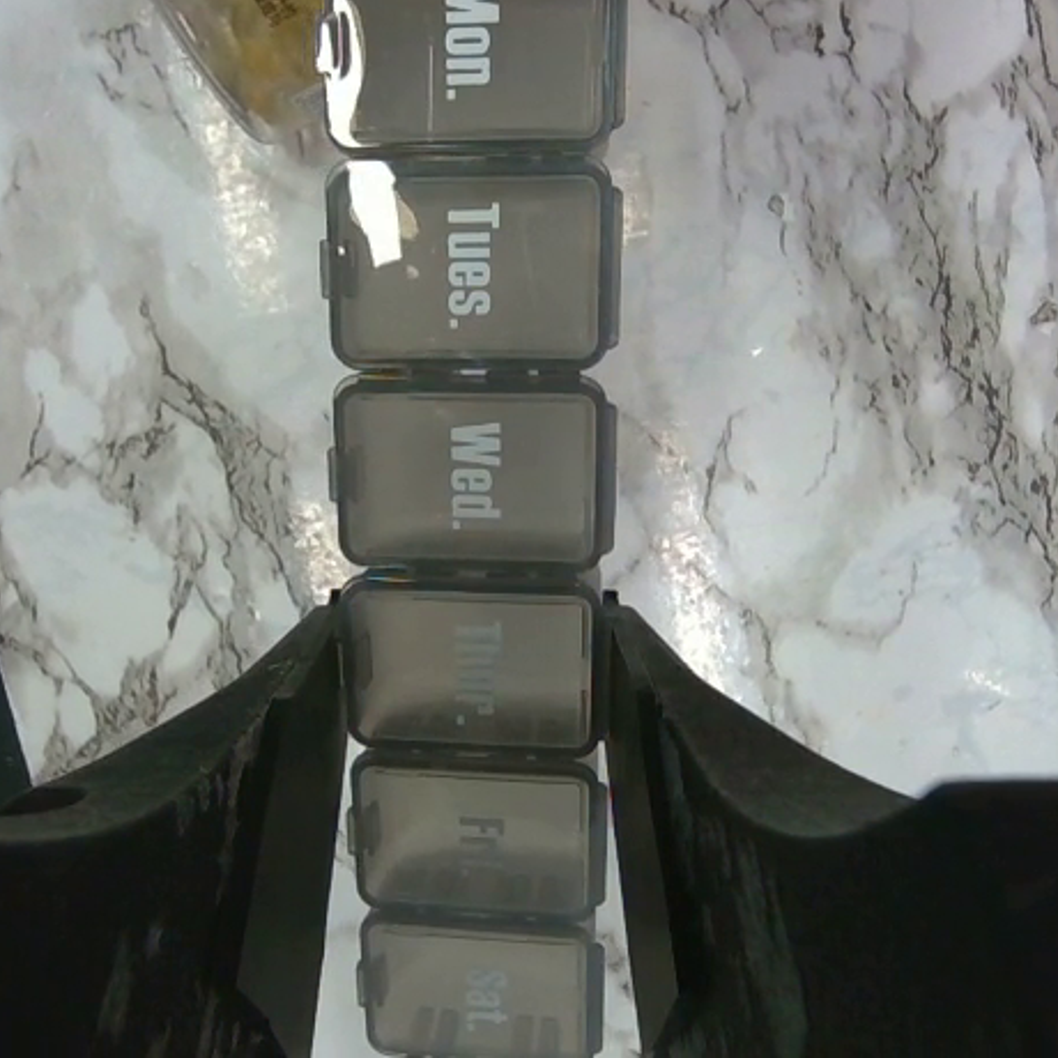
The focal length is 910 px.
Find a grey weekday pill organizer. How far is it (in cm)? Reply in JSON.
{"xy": [465, 263], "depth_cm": 12.0}
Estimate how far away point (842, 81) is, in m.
0.207
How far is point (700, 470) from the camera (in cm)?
22.3
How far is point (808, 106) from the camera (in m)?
0.208
